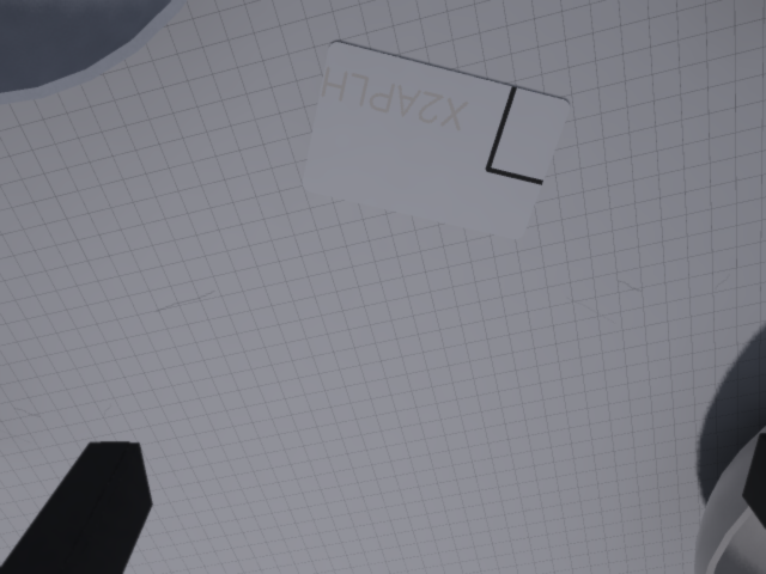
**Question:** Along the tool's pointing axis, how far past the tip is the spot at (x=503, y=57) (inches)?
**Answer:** 6.2 in

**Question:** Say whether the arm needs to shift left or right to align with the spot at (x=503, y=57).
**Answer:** right

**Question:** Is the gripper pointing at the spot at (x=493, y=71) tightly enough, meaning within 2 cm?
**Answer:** no

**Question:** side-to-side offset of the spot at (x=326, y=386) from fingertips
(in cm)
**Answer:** 3.3 cm to the left

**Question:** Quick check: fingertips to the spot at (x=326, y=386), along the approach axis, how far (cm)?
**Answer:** 16.4 cm

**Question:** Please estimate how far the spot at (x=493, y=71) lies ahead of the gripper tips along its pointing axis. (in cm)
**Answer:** 15.8 cm

